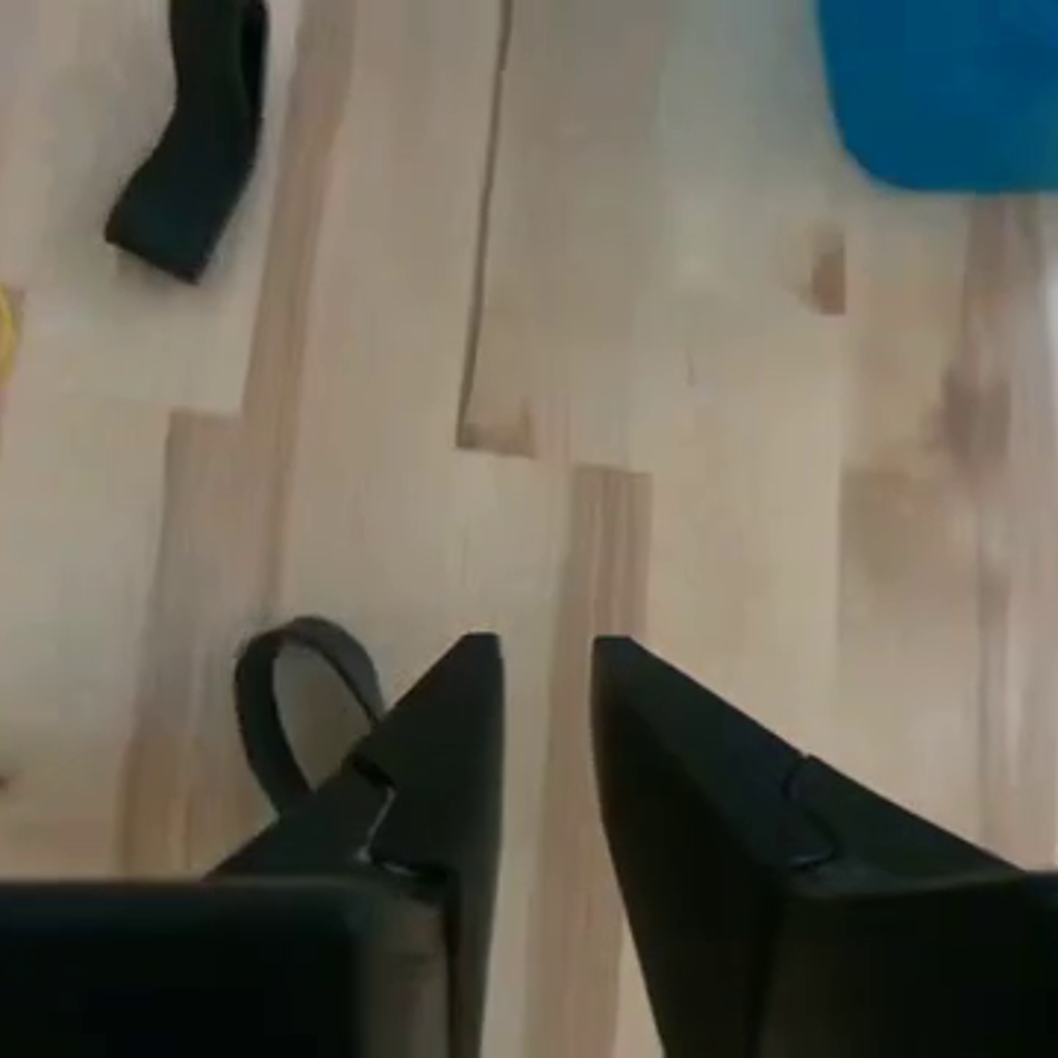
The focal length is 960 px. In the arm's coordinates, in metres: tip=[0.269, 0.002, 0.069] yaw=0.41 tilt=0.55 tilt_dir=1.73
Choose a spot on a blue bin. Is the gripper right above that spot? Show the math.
Blue bin: pixel (1000, 92)
Spot straight below the gripper: (465, 686)
Error right in the image: about 0.097 m
Error up in the image: about 0.112 m
Image right, in the arm's axes = (cos(yaw), sin(yaw)) = (cos(0.41), sin(0.41)) = (0.917, 0.399)
Image up, in the arm's axes = (-sin(yaw), cos(yaw)) = (-0.399, 0.917)
Move = error right * image right + error up * image up = 0.097 * (0.917, 0.399) + 0.112 * (-0.399, 0.917) = (0.044, 0.141) m
New position = tip + move = (0.269, 0.002) + (0.044, 0.141) = (0.313, 0.143) m
Length of the move = sqrt(0.044^2 + 0.141^2) = 0.148 m
Lined up (within 0.02 m)? 0.148 >= 0.02, so no
